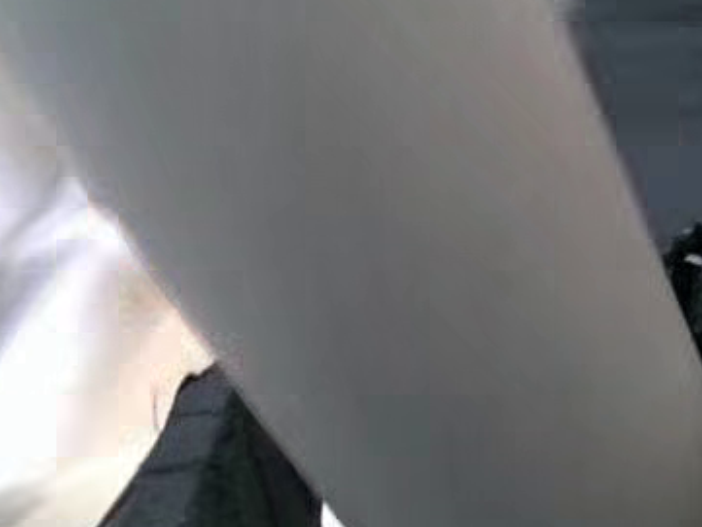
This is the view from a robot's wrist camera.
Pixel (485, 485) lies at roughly 6.3 centimetres from the camera.
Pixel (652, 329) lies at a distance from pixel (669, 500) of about 1.5 centimetres.
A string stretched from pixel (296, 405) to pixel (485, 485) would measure 1.6 centimetres.
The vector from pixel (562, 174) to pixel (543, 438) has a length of 2.1 centimetres.
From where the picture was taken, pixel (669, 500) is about 6.7 centimetres away.
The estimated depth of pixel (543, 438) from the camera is 6.2 centimetres.
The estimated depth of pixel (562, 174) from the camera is 6.0 centimetres.
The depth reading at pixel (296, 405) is 6.4 centimetres.
